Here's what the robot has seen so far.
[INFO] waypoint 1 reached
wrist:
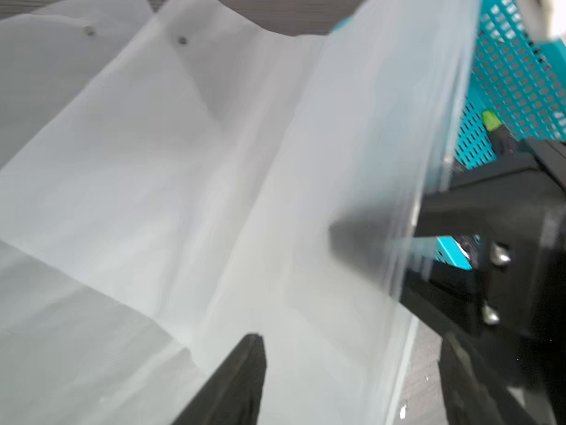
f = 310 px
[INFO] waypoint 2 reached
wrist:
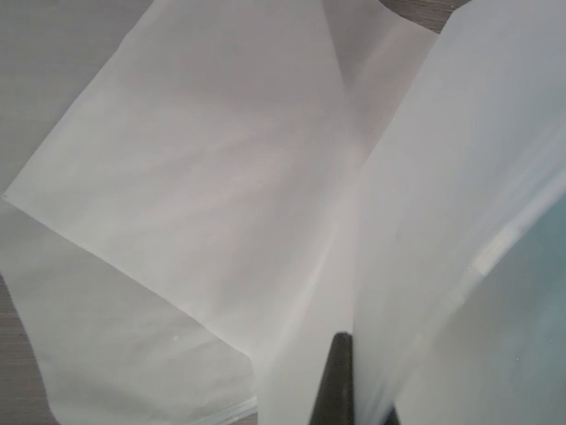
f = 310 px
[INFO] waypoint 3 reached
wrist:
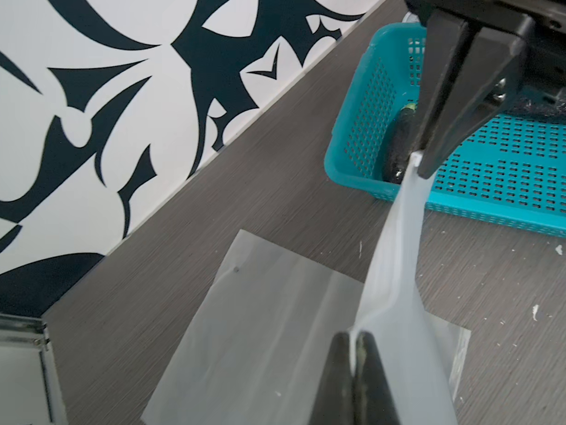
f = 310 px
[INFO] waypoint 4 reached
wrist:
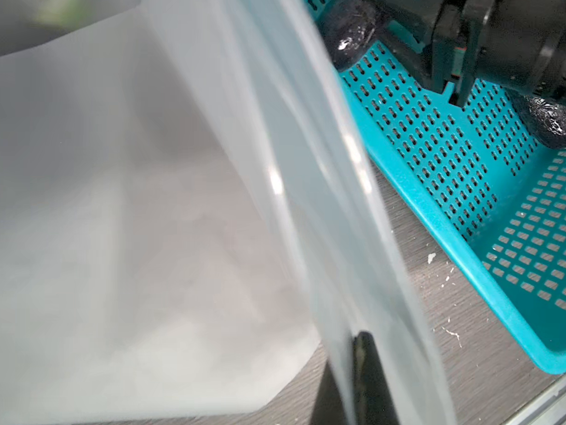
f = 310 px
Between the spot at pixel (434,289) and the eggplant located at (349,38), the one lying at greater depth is the spot at pixel (434,289).
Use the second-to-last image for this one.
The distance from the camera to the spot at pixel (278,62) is 23.6 inches.
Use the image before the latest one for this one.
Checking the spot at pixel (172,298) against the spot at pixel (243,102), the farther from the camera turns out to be the spot at pixel (243,102).
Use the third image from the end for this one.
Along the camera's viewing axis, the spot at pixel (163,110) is 8.5 inches out.
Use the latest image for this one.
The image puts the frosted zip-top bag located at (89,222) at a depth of 8.5 inches.
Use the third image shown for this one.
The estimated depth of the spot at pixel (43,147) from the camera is 19.9 inches.
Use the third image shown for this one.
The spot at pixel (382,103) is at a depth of 17.4 inches.
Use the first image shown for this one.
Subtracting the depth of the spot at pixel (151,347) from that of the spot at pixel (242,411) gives -7.4 inches.
